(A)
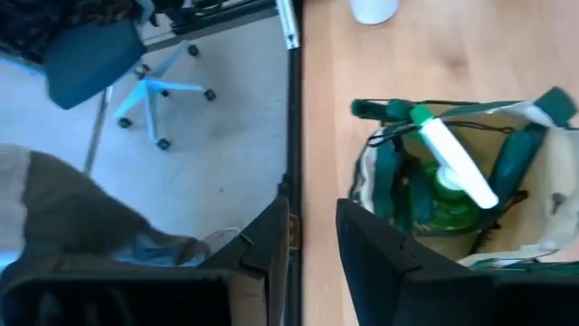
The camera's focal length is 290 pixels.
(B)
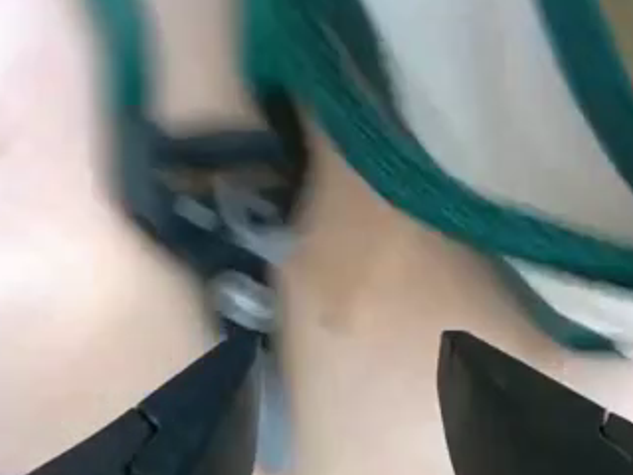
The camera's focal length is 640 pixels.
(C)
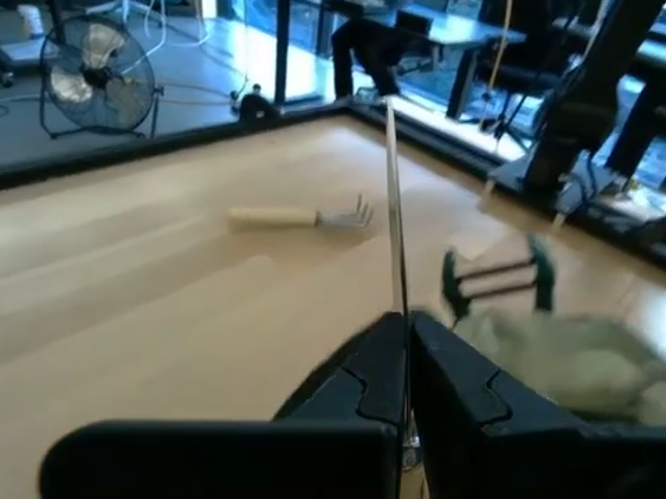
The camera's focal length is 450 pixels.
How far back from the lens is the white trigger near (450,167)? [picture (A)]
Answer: Its depth is about 0.24 m.
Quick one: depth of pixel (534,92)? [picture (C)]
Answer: It's roughly 2.71 m from the lens.
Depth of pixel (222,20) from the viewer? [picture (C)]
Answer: 4.95 m.
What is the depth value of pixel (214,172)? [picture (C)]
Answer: Approximately 0.58 m.
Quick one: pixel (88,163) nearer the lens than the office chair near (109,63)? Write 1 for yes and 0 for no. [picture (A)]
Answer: 0
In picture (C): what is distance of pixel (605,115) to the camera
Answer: That's 0.50 m.
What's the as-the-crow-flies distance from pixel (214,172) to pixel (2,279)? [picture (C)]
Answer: Looks like 0.26 m.
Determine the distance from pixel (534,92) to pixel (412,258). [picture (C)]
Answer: Looks like 2.70 m.
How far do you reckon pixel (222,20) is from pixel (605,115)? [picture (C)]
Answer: About 5.25 m.
